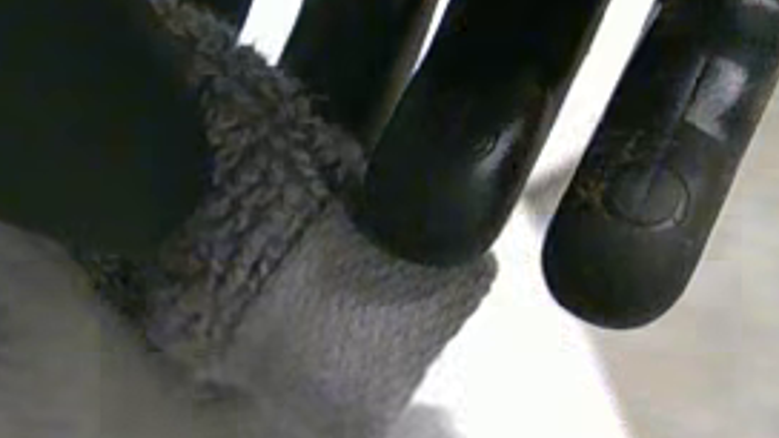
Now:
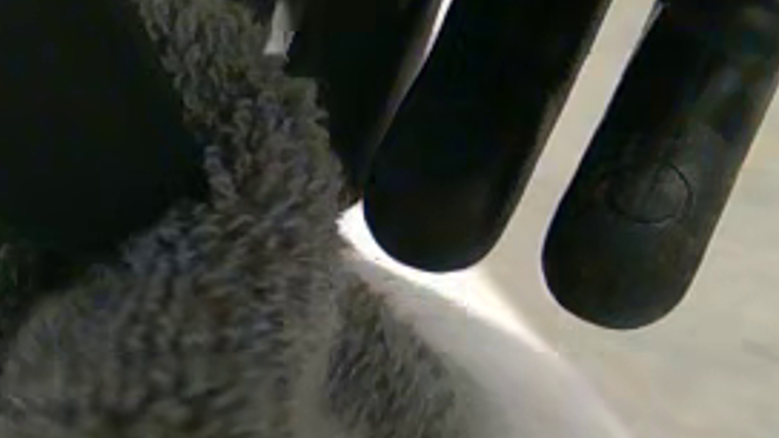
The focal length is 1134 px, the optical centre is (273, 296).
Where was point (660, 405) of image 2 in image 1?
out of view
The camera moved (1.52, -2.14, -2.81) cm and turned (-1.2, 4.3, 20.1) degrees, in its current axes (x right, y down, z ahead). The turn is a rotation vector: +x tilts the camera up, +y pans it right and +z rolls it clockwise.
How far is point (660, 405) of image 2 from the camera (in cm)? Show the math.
Match in image 1: out of view, so can't triangulate
Depth ≈ 70.6 cm
